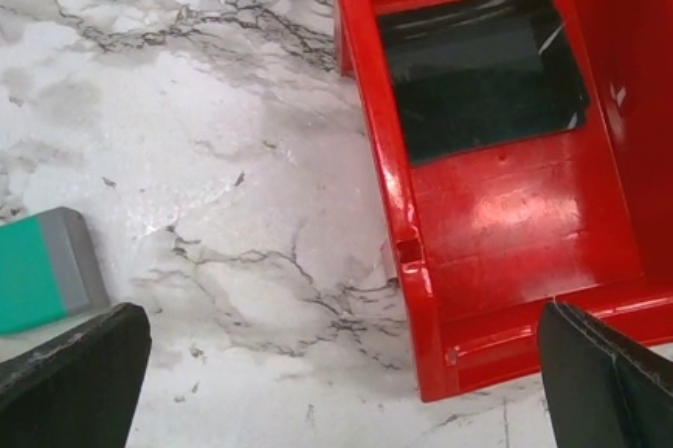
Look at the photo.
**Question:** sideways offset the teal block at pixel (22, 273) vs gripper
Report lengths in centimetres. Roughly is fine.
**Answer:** Left 13 cm.

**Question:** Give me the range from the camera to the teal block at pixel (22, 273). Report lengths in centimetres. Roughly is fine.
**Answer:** 26 cm.

